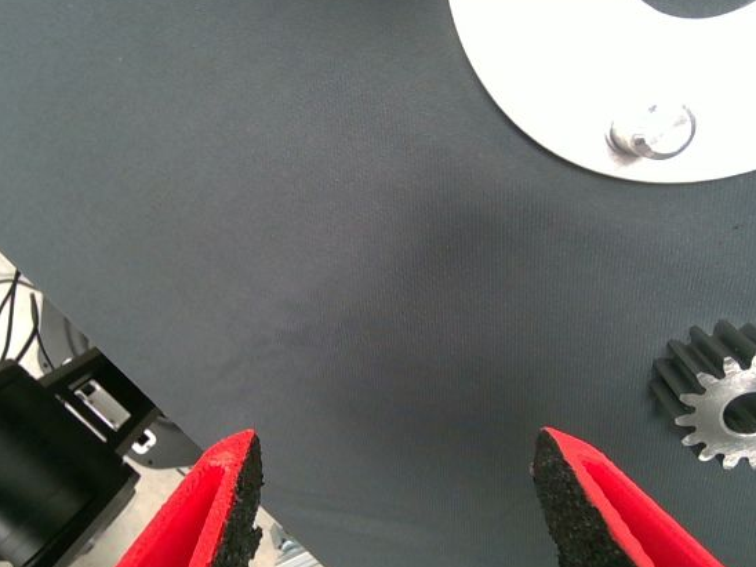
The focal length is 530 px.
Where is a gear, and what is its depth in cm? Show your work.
Location: (722, 384)
Edges: (720, 322), (720, 454)
Span in the image = 454 - 322 = 132 px
Physical span ≈ 4.3 cm
Depth = focal length × physical span / span in the image = 530 × 4.3 / 132 = 17.3 cm
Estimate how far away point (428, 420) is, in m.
0.209
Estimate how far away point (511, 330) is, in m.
0.189
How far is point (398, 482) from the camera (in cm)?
22.2
